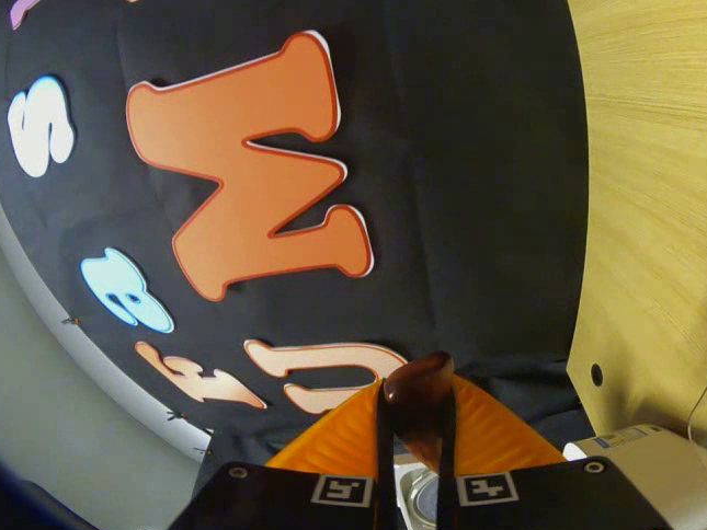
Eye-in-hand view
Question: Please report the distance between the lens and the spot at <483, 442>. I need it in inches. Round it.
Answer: 4

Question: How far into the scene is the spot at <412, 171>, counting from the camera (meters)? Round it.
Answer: 0.44

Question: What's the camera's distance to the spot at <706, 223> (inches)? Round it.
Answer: 9

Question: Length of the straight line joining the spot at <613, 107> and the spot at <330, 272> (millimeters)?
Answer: 510

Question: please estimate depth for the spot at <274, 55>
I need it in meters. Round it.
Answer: 0.35

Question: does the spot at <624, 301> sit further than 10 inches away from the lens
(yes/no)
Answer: yes

